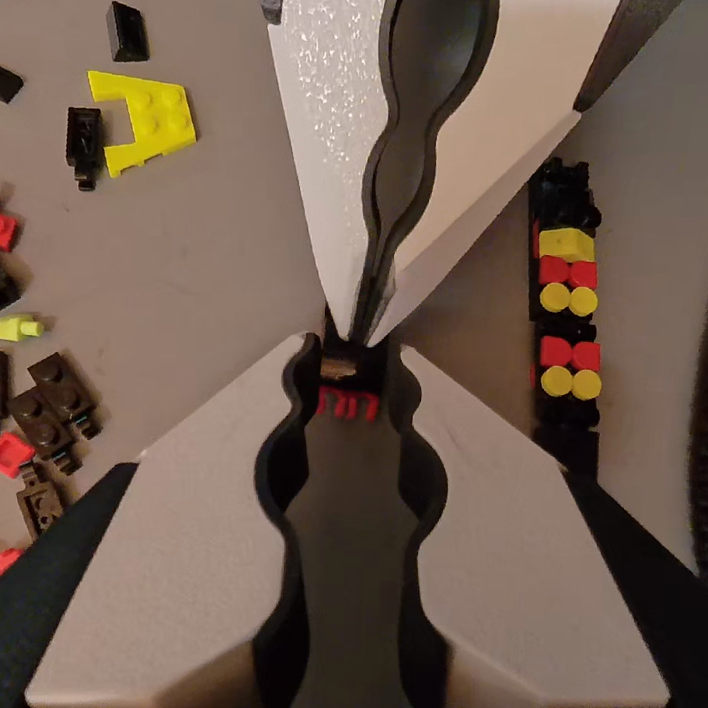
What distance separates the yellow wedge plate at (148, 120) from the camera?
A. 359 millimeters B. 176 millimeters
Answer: B.
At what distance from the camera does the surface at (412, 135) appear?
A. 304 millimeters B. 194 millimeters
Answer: B.
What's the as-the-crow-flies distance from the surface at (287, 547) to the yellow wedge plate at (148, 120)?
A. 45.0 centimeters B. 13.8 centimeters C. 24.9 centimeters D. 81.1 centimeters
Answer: B.
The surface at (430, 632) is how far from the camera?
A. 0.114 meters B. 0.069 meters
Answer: B.
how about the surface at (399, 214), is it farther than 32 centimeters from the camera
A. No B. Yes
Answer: A.
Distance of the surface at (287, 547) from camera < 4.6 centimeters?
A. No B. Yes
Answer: A.
